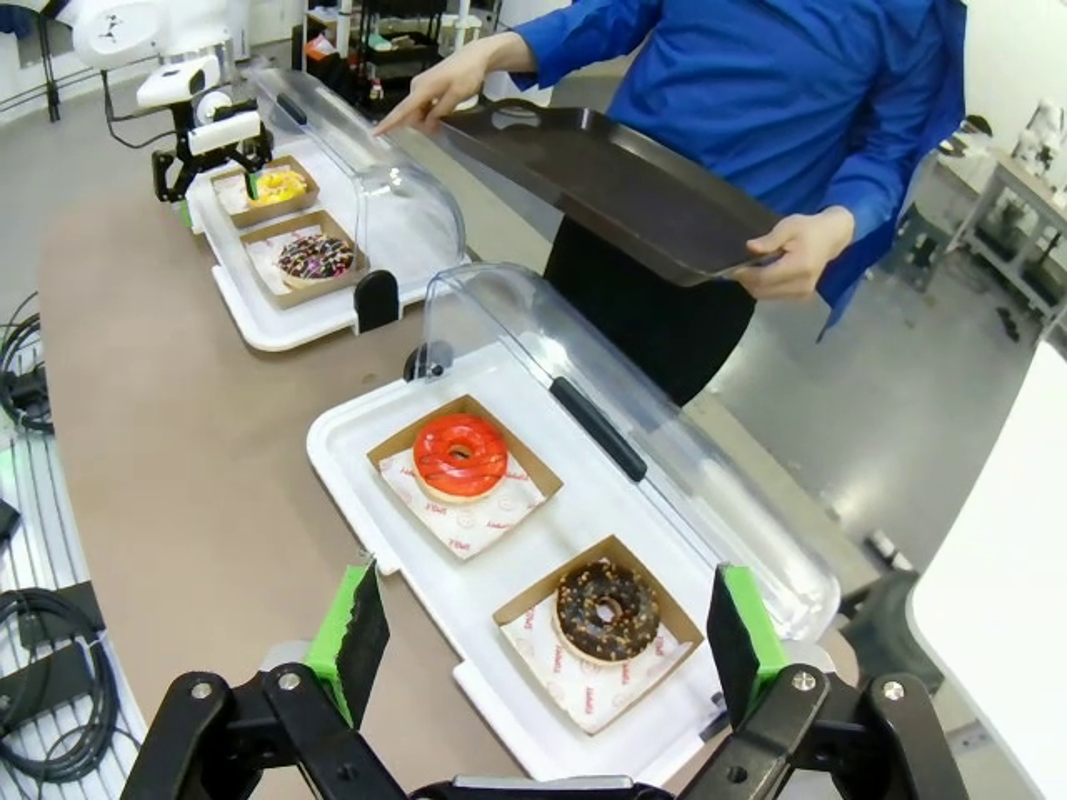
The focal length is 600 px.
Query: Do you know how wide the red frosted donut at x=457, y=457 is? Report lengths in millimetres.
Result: Around 88 mm, I'd say.
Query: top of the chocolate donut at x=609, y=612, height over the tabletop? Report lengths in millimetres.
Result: Its top is 42 mm up.
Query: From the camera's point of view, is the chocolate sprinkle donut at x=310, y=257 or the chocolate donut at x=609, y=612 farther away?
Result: The chocolate sprinkle donut is farther.
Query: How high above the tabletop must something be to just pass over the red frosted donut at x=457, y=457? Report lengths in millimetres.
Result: It reaches 47 mm.
